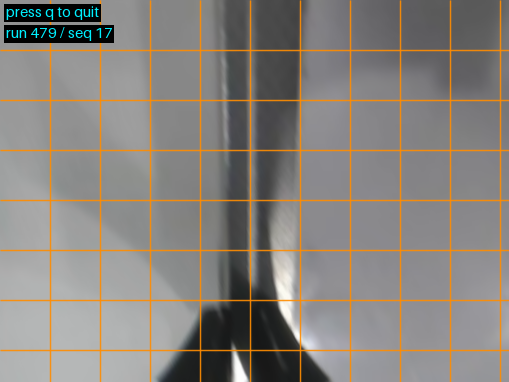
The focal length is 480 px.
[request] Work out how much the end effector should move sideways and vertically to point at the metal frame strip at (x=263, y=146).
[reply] Right 0.4 centimetres, then up 5.1 centimetres.
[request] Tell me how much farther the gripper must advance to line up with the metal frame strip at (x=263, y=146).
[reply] 1.2 centimetres.
